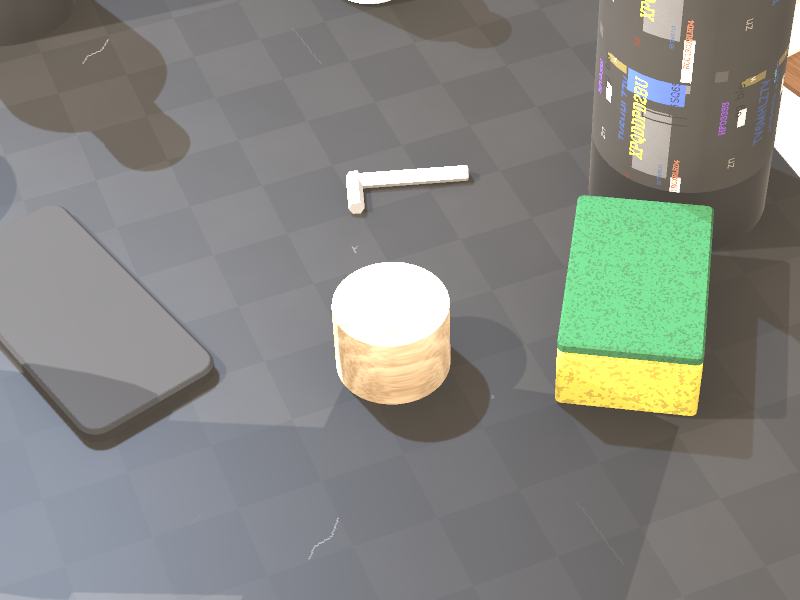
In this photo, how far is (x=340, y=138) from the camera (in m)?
0.958

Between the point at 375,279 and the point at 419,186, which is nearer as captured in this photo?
the point at 375,279

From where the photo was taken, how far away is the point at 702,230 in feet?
2.768

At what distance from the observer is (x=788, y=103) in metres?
2.397

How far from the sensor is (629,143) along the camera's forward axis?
0.856m

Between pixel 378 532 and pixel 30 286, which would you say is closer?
pixel 378 532

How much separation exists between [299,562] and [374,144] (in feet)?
0.876

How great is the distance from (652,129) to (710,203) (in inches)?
2.07

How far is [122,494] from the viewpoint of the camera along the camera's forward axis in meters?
0.797

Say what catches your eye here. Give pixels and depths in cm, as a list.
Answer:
- sponge (635, 306): 81.1 cm
- cylinder (391, 332): 80.7 cm

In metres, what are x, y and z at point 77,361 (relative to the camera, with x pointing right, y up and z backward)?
(-0.148, -0.028, -0.842)

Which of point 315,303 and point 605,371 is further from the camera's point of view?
point 315,303

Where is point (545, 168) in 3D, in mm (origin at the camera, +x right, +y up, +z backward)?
(74, 67, -937)

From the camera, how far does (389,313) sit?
81.5 cm

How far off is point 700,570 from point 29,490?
0.290m

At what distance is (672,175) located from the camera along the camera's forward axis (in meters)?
0.856

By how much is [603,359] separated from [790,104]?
1.674 metres

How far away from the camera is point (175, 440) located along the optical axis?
81.8cm
